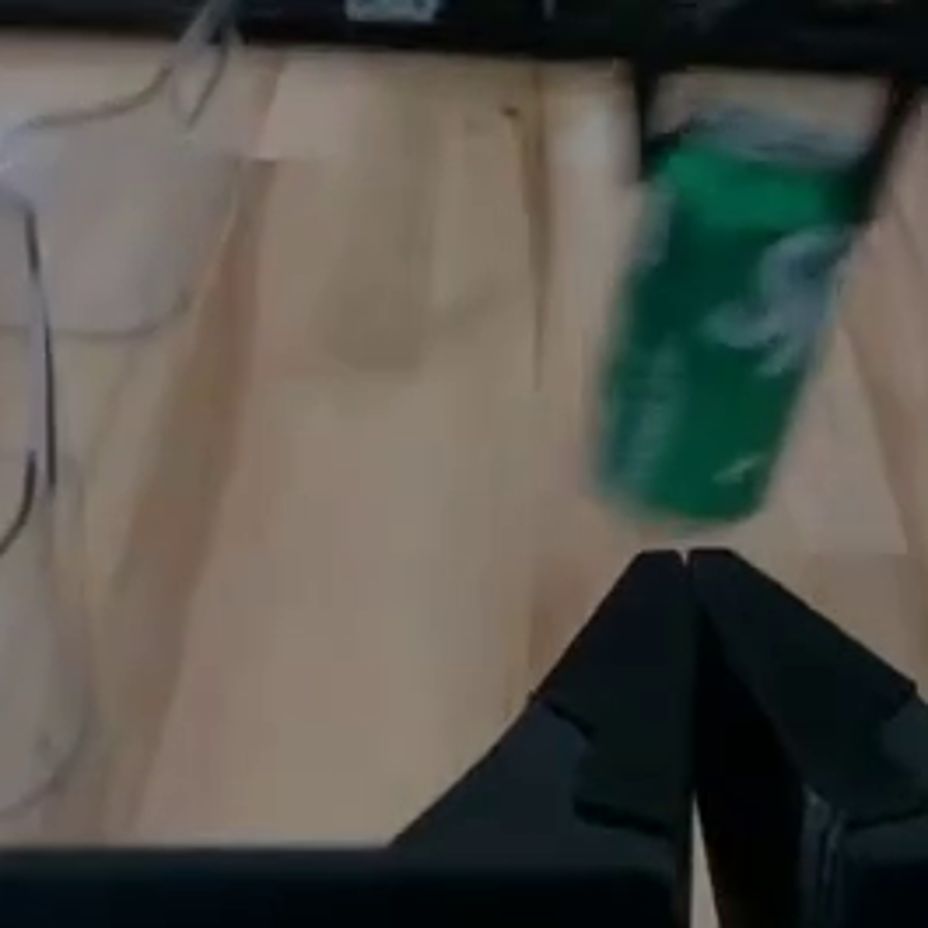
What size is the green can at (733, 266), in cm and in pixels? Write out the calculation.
Physical size ~ 12.4 cm
Edge pixels: (658, 515), (778, 119)
Size in the image = sqrt((778 - 658)**2 + (515 - 119)**2) = 414 px
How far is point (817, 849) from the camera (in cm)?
6.3
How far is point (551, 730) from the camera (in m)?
0.070
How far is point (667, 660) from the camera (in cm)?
8.0
